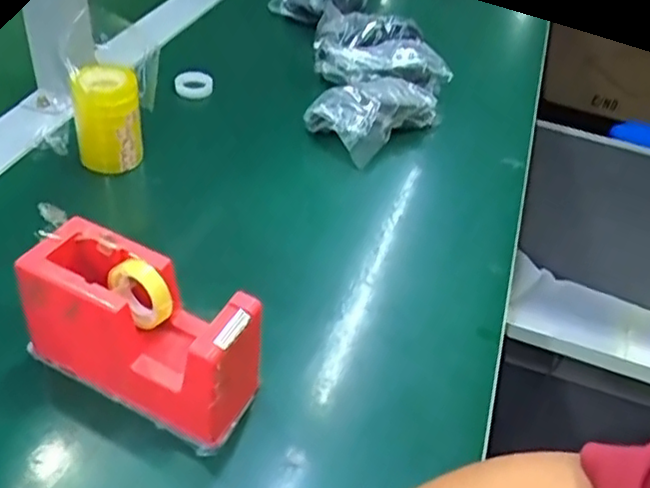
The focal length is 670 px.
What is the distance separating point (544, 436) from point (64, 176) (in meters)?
0.503

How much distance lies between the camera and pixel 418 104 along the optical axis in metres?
0.647

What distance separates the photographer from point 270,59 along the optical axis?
0.763 m

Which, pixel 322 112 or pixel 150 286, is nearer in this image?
pixel 150 286

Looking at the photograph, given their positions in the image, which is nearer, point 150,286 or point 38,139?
point 150,286

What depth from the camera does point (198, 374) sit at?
0.334 meters

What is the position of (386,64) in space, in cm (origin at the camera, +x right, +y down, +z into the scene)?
(6.5, -18.8, 70.1)

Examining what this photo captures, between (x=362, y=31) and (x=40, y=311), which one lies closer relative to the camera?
(x=40, y=311)

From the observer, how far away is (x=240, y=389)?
36.5 centimetres

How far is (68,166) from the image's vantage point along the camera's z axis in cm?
55.7

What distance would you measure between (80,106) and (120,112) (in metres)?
0.033

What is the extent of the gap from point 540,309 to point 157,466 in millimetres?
785

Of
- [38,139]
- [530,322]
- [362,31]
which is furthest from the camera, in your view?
[530,322]

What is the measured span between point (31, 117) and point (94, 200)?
0.293 feet

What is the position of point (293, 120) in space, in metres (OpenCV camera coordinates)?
(-0.036, -0.138, 0.745)

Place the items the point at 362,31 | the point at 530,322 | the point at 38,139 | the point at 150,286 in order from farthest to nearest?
the point at 530,322 > the point at 362,31 > the point at 38,139 > the point at 150,286

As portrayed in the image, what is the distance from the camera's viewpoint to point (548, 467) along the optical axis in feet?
1.019

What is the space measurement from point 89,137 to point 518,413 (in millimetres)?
464

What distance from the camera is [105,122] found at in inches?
20.46

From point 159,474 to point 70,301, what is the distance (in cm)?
10.7

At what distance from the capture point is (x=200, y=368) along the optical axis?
330 millimetres

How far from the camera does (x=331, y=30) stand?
0.766 meters

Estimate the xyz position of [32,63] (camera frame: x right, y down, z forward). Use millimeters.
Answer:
(-275, -169, 628)
